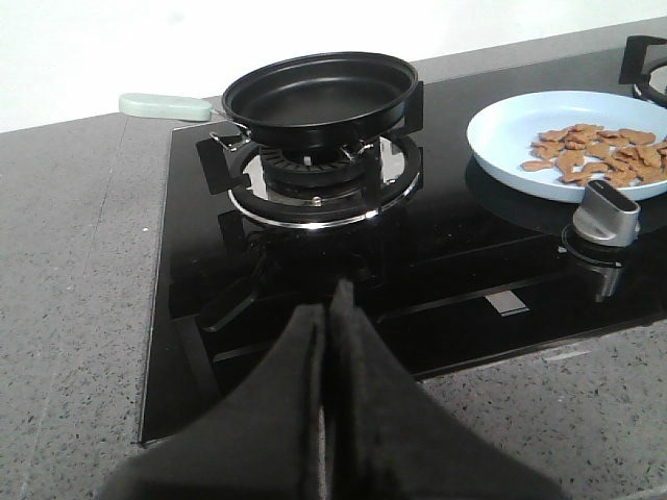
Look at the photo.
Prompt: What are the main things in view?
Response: Pan, gas burner, stovetop, control knob, plate of brown pieces, countertop

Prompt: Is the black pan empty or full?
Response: Empty

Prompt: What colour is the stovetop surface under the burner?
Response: Glossy black

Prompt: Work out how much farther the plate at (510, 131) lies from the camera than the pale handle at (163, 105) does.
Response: around 5.3 inches

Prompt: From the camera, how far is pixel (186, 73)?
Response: around 26.5 inches

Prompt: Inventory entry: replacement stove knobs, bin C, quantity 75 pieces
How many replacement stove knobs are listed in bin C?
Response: The entry lists 75 pieces.

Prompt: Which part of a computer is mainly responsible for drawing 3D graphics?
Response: The graphics processor (GPU)

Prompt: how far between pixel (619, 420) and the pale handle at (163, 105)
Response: around 13.2 inches

